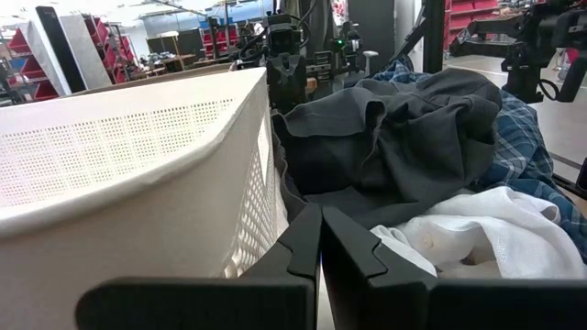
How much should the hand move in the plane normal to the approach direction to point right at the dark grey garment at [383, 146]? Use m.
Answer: 0.090 to the right; 0.038 down
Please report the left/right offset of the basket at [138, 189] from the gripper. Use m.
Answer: 0.047 to the left
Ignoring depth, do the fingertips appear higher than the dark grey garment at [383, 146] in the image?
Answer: no
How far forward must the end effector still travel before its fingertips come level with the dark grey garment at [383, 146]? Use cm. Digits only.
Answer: 23.2
